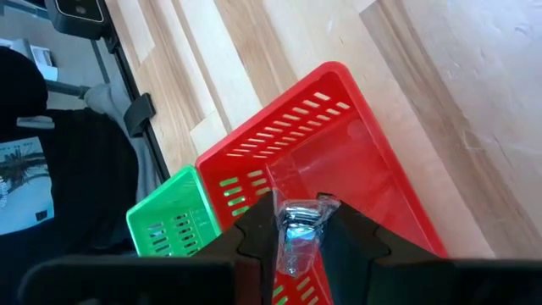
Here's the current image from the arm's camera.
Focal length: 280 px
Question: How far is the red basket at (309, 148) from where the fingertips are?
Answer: About 8.5 cm.

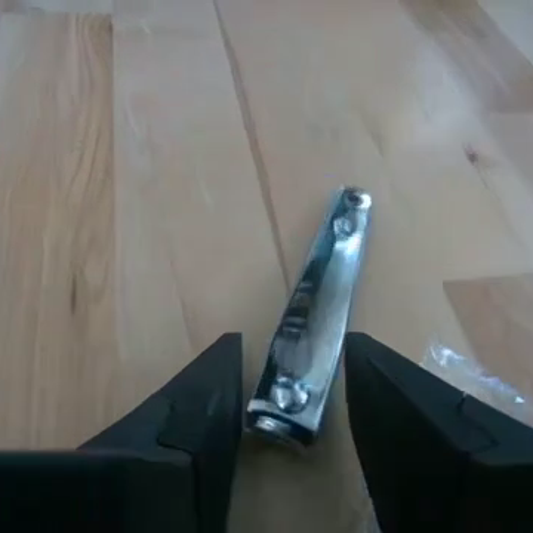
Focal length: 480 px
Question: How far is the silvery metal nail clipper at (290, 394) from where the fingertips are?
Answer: About 1.4 cm.

